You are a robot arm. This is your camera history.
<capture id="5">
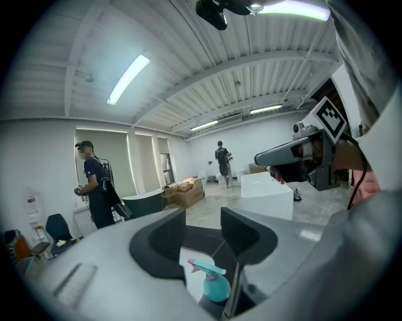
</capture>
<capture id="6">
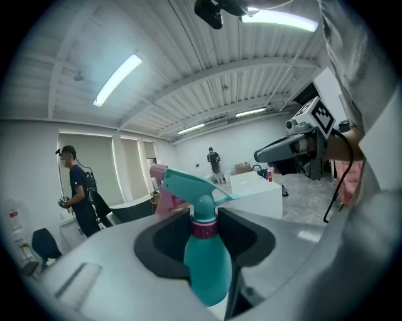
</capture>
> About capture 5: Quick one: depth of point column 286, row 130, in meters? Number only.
3.2
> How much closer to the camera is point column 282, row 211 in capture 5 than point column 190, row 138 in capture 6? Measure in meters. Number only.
3.6
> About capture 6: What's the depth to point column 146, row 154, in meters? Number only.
3.6
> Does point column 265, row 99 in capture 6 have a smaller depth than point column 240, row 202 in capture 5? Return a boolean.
False
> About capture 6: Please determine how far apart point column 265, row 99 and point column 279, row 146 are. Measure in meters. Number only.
3.7
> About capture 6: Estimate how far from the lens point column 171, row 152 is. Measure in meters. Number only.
5.0
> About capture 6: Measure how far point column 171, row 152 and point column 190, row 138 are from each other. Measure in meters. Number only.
1.3
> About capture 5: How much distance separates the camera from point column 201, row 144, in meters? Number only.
5.0
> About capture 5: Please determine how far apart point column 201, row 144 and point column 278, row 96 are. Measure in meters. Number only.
4.0
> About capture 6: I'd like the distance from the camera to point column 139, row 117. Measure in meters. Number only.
2.4
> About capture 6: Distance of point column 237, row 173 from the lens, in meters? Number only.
4.0
